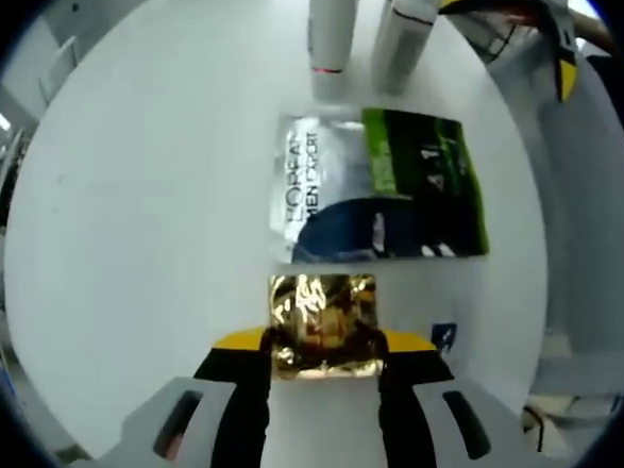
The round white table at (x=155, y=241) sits 137 millimetres from the camera.
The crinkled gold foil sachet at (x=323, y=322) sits 113 millimetres from the camera.
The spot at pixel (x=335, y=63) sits 123 millimetres from the camera.
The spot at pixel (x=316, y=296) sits 121 millimetres from the camera.
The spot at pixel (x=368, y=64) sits 174 millimetres from the camera.
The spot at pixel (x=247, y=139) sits 153 millimetres from the camera.
